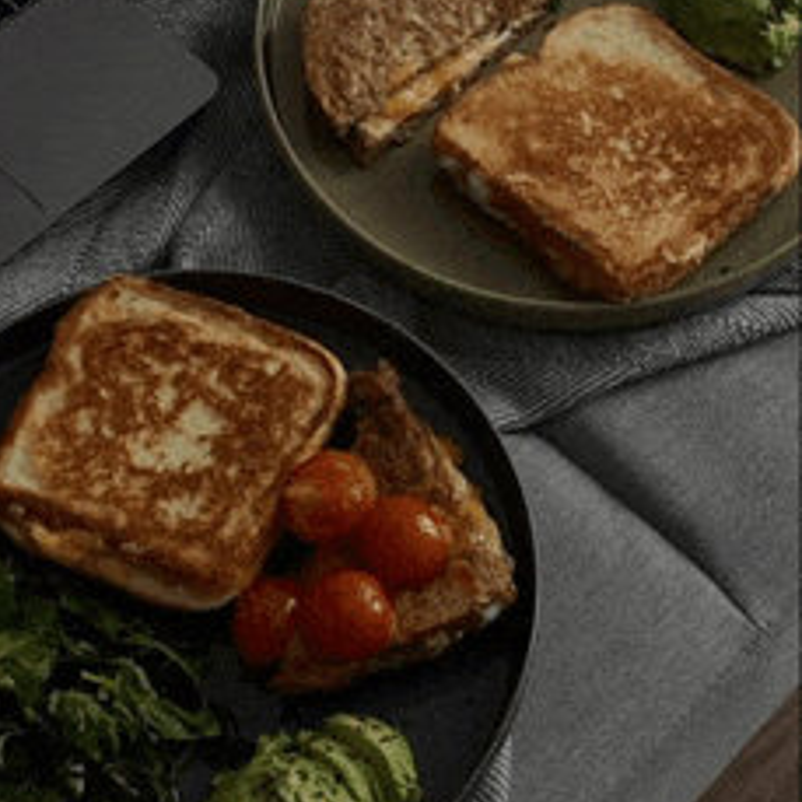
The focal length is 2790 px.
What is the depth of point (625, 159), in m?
1.08
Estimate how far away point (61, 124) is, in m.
1.08
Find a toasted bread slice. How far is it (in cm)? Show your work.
Position in the image: (162, 443)
Endpoints: (19, 541), (313, 341)
Span in pixels = √((313 − 19)² + (541 − 341)²) = 356 px
Real span ≈ 12.9 cm
Depth = focal length × real span / span in pixels = 2790 × 12.9 / 356 = 101.1 cm
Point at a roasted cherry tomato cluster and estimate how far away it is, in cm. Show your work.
Position in the image: (341, 565)
Endpoints: (267, 663), (390, 499)
Span in pixels = √((390 − 267)² + (663 − 499)²) = 205 px
Real span ≈ 7.1 cm
Depth = focal length × real span / span in pixels = 2790 × 7.1 / 205 = 96.6 cm
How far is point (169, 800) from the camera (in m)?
0.94
